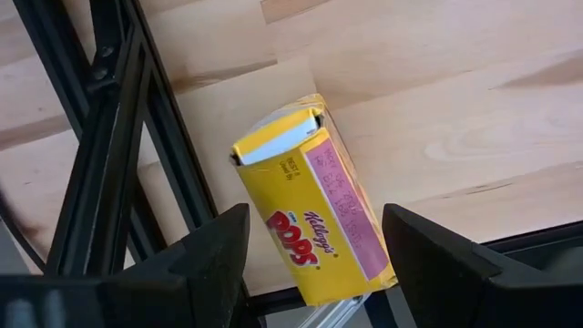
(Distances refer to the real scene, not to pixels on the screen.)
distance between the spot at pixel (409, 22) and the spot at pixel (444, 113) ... 2.9 inches
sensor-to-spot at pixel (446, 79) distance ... 8.8 inches
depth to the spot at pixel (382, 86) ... 8.9 inches
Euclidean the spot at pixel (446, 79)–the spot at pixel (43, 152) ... 12.8 inches
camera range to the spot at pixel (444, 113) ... 9.1 inches
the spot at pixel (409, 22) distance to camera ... 8.4 inches
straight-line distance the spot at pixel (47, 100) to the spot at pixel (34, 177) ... 2.7 inches
